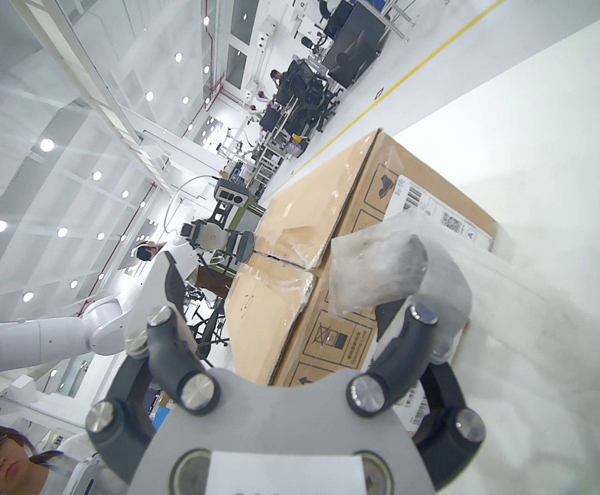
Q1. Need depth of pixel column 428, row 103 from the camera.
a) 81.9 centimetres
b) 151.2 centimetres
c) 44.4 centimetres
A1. b

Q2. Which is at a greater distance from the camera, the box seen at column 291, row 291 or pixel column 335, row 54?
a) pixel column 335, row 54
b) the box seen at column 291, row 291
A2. a

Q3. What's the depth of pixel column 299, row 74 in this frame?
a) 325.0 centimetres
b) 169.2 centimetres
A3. a

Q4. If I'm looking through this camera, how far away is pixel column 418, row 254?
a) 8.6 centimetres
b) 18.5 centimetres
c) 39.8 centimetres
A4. a

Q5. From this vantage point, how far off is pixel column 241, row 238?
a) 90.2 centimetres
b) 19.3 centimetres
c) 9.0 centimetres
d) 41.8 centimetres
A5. d

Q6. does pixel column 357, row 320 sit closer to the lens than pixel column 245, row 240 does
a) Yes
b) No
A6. a

